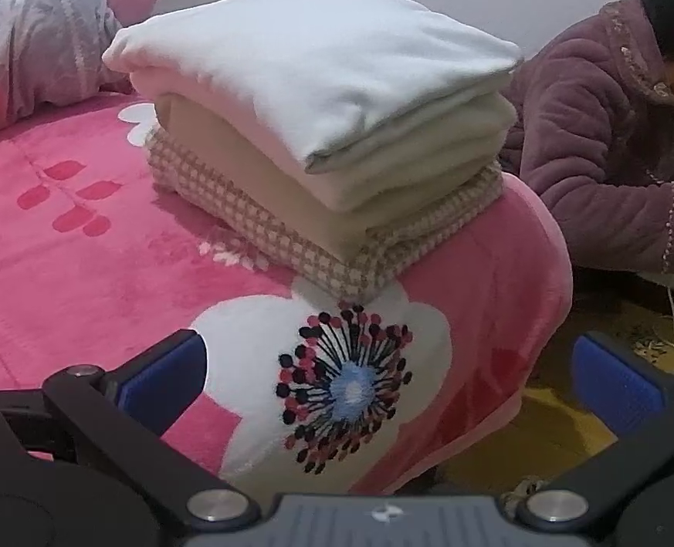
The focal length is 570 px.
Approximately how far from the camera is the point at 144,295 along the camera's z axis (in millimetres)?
424

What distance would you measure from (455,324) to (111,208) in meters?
0.34

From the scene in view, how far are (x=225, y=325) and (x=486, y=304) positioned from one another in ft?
0.80

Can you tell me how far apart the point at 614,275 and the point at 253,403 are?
1.08 m

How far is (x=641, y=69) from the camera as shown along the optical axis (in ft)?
2.29

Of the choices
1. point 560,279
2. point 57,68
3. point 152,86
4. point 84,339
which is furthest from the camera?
point 57,68

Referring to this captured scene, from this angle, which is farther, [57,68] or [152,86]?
[57,68]

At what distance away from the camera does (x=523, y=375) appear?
0.58 meters

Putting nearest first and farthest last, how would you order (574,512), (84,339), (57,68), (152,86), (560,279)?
(574,512), (84,339), (152,86), (560,279), (57,68)

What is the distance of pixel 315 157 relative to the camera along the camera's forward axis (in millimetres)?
321

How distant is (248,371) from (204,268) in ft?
0.39

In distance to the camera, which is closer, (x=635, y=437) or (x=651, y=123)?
(x=635, y=437)

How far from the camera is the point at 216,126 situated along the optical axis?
1.431 feet

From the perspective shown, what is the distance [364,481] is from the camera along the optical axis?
463 millimetres

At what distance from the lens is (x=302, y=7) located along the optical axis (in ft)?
1.41

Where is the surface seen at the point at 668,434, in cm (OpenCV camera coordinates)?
(4.4, 2.3, 6.7)

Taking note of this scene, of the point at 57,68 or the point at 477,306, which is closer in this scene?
the point at 477,306

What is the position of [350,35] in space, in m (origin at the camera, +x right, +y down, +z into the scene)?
(0.008, -0.162, 0.373)

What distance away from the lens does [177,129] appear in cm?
48.2

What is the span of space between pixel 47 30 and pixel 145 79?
1.065 feet

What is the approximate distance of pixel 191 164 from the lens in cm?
50.2

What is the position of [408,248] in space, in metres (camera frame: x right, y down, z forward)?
(0.057, -0.020, 0.461)

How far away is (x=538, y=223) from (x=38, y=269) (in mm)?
477
